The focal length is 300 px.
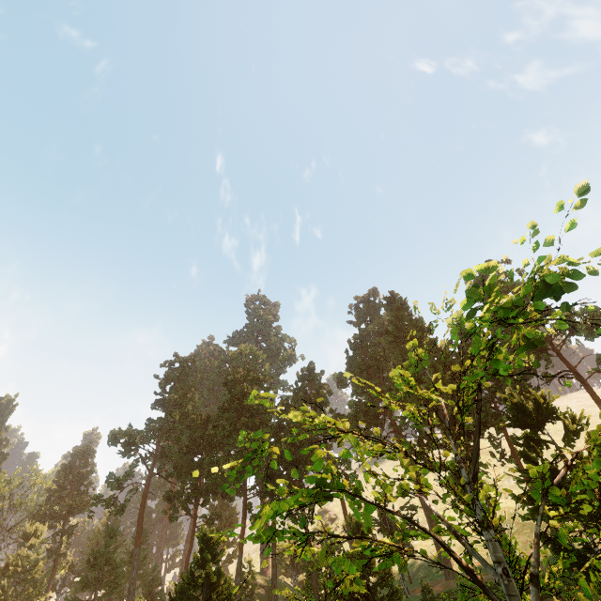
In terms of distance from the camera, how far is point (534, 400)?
1686cm

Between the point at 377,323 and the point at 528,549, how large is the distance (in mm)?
32586

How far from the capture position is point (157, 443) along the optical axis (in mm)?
45750

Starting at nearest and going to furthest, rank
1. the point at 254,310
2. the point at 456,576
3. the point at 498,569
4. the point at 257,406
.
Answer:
the point at 498,569
the point at 456,576
the point at 257,406
the point at 254,310

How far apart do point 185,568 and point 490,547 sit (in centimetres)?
4275

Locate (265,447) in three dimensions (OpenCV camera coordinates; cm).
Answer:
(-87, 365, 746)

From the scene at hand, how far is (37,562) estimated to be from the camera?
44281 mm

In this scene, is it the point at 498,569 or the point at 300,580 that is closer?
the point at 498,569

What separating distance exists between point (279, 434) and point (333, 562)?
34.9m

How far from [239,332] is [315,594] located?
4997 cm

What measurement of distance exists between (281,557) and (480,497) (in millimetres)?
48089

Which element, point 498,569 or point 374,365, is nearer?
point 498,569

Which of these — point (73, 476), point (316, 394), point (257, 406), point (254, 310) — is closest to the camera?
point (257, 406)

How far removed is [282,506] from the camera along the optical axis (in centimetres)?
614

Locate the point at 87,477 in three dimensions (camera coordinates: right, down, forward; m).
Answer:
(-36.65, 30.50, 51.78)

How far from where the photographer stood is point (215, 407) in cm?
6419

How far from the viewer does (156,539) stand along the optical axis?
68312mm

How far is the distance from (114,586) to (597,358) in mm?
62127

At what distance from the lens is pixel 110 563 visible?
132 feet

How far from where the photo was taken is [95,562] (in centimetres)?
3834

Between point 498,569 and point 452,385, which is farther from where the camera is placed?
point 498,569

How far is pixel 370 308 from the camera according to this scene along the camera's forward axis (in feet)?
196

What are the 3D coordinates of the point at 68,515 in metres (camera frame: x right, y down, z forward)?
(-35.63, 32.89, 46.06)
